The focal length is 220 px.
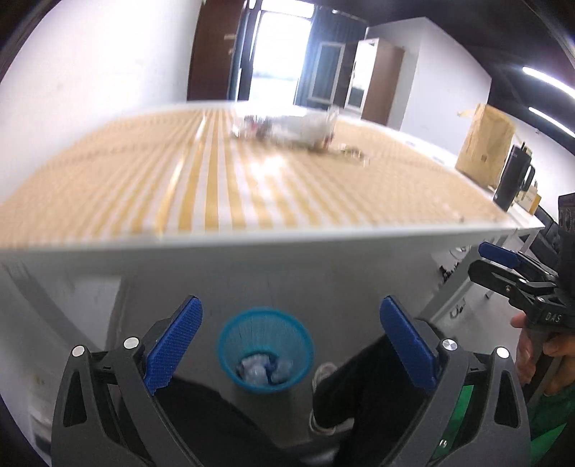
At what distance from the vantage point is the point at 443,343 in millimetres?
63

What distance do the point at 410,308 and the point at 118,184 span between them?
124.9 cm

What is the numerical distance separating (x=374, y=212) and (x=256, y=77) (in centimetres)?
375.8

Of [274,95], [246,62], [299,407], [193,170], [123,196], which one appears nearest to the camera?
[123,196]

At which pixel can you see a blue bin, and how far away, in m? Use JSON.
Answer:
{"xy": [265, 350], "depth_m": 0.734}

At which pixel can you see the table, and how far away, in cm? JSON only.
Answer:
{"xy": [288, 241], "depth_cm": 16.7}

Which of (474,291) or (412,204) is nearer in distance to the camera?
(412,204)

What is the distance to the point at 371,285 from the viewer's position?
1.108 m

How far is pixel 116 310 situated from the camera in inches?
27.06

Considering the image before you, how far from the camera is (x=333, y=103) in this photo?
2763mm

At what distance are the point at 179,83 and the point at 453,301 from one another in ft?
7.995

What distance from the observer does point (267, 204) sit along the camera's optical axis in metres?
0.196

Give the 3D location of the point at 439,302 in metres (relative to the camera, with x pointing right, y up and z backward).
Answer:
(0.488, -0.209, -0.579)

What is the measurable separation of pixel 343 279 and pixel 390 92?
2418 mm

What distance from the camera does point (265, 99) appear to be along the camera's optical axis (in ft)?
10.260

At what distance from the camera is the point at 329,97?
2810 mm

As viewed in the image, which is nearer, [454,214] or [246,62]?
[454,214]

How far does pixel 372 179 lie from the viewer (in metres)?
0.304

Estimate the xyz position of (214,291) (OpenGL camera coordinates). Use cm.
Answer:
(-34.4, -24.3, -94.3)
